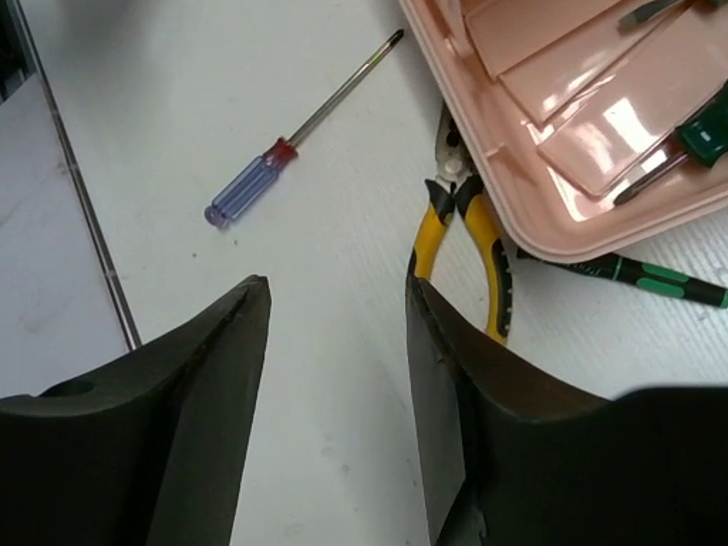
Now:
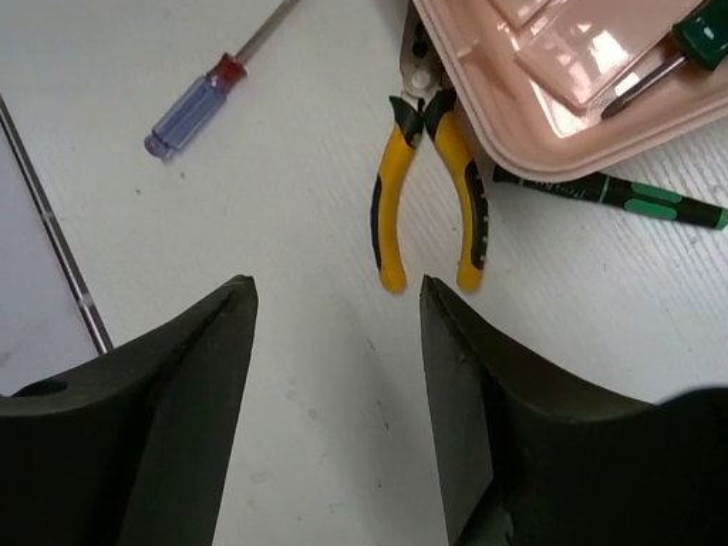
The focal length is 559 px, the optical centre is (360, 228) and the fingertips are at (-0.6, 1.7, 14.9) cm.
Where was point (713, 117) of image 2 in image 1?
[713, 208]
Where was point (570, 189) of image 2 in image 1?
[587, 267]
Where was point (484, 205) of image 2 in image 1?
[508, 279]
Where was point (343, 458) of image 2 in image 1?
[372, 513]
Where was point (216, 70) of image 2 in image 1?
[272, 151]
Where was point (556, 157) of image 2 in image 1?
[573, 239]
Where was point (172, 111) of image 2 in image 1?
[231, 186]
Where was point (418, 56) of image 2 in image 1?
[451, 145]
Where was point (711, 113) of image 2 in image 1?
[712, 204]
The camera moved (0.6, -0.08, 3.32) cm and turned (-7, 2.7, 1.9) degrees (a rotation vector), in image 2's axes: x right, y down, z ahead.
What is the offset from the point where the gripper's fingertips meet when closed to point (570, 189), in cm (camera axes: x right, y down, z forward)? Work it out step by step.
Match in image 1: (587, 267)
Lens distortion: small
Corrected for the turn = (587, 267) rotated by (7, -2.7, -1.9) degrees = (557, 192)
Shift in x = 557 - 570 = -13 px
Pixels from centre = 557 - 360 = 197 px
Depth = (focal length * move right - pixels from centre * move ahead) / shift = (559 * 0.6 - 197 * 3.32) / (-13) = (335.4 - 654.04) / (-13) = -318.64 / (-13) = 24.5 cm
Right of the camera = (x - centre x) * depth / focal length = (570 - 360) * 24.5 / 559 = 9.2 cm
Down from the camera = (y - centre y) * depth / focal length = (189 - 228) * 24.5 / 559 = -1.7 cm
Offset = (right, down, depth) - fingertips = (9.2, -1.7, 24.5) - (-0.6, 1.7, 14.9) = (9.8, -3.4, 9.6) cm
Would closing now pinch that exact spot? no
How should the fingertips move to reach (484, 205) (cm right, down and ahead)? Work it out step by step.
Match in image 1: (508, 279)
Lens distortion: small
Corrected for the turn = (508, 279) rotated by (7, -2.7, -1.9) degrees = (480, 206)
Shift in x = 480 - 484 = -4 px, too small to triangulate
Depth ~ 26.3 cm
Right of the camera = (x - centre x) * depth / focal length = (484 - 360) * 26.3 / 559 = 5.8 cm
Down from the camera = (y - centre y) * depth / focal length = (205 - 228) * 26.3 / 559 = -1.1 cm
Offset = (right, down, depth) - fingertips = (5.8, -1.1, 26.3) - (-0.6, 1.7, 14.9) = (6.4, -2.8, 11.4) cm
Would closing now pinch that exact spot? no
